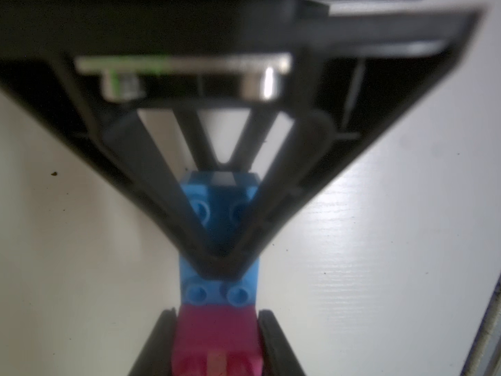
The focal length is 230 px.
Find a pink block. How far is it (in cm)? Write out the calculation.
Location: (217, 353)
Opposite edges: (172, 352), (261, 352)
Span in the image = 261 - 172 = 89 px
Real span ~ 2.8 cm
Depth = focal length * real span / span in the image = 230 * 2.8 / 89 = 7.2 cm
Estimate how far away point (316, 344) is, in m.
0.197
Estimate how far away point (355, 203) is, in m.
0.155
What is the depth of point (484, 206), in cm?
15.3
